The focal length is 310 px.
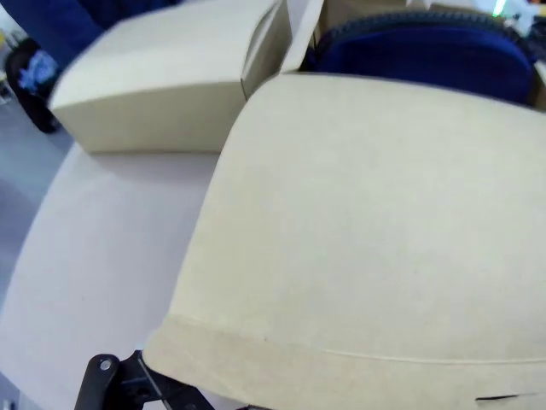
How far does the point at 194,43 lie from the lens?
9.83 inches

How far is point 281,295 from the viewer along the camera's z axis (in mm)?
146

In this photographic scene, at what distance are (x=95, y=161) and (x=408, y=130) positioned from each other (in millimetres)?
338

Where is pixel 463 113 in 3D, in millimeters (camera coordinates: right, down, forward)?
(122, -61, 165)

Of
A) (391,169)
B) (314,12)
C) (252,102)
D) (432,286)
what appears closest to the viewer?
(432,286)

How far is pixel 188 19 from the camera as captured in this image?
28.8 cm

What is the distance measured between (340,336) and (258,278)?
49 mm

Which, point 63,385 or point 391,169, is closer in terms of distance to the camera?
point 391,169

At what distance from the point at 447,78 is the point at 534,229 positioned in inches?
6.15

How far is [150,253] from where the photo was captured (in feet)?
0.83

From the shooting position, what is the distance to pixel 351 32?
221 mm

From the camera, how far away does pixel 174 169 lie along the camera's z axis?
0.30m

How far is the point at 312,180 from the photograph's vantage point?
0.17 metres

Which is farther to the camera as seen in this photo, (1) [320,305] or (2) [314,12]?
(2) [314,12]

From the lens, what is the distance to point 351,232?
0.488ft

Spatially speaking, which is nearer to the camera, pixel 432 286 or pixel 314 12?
pixel 432 286

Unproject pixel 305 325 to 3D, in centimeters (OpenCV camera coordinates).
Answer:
(1.5, 5.4, 13.8)

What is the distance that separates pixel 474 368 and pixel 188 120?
0.27 m

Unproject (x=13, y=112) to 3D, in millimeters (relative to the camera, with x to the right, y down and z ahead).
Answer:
(-2564, -959, 2169)

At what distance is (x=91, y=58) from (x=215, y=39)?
171mm

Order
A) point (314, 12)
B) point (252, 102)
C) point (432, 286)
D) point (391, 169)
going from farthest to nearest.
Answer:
point (314, 12) > point (252, 102) > point (391, 169) > point (432, 286)

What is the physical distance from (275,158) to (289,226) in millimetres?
43

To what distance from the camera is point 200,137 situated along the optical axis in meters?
0.28
